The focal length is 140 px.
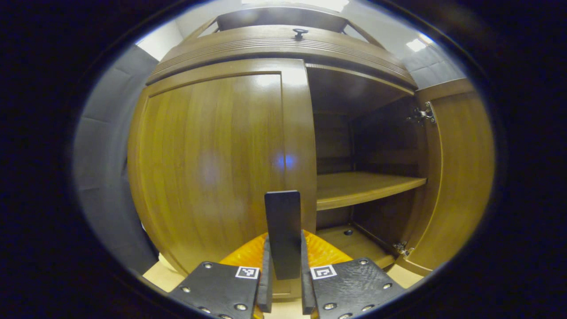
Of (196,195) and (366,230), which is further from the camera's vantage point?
(366,230)

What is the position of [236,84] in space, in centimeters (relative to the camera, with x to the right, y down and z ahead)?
(-5.6, -11.0, 14.5)

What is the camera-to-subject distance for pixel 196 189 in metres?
0.145

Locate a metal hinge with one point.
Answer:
[421,116]

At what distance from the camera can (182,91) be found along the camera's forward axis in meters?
0.135

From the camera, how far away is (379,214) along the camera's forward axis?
36.7 cm

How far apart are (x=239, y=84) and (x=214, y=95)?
0.114ft

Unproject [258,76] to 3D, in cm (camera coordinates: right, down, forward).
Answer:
(-2.9, -12.3, 14.8)

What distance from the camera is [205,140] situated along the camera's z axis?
14.4 cm

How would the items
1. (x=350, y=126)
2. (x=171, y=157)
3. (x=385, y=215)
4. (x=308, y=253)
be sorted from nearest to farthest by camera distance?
1. (x=308, y=253)
2. (x=171, y=157)
3. (x=385, y=215)
4. (x=350, y=126)

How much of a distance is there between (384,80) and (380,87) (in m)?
0.030

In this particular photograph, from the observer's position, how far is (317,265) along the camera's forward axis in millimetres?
67

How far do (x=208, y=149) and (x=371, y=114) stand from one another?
494 mm

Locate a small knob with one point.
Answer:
(300, 32)

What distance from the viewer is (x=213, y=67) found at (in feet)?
0.455

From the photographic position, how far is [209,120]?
143mm

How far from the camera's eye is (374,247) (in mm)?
329

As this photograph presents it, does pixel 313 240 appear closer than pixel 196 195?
Yes

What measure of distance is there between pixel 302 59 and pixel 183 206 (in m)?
0.282
